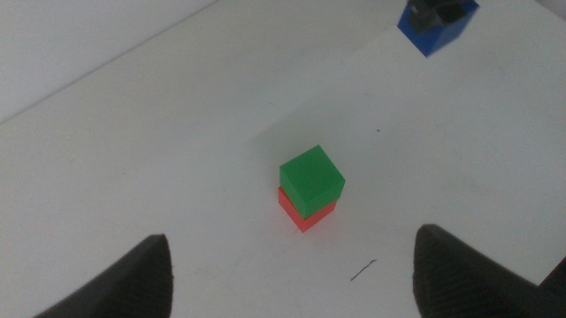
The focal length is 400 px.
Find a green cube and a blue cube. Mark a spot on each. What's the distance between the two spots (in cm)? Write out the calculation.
Green cube: at (311, 179), depth ≈ 39.8 cm
Blue cube: at (429, 40), depth ≈ 36.8 cm
Difference in the image plane ≈ 16.7 cm
Depth difference = 39.8 - 36.8 = 3.0 cm
Total distance = sqrt(difference in the image plane^2 + depth difference^2) = sqrt(16.7^2 + 3.0^2) = 17.0 cm
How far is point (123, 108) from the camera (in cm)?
58.8
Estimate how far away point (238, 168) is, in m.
0.533
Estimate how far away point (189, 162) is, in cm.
54.0
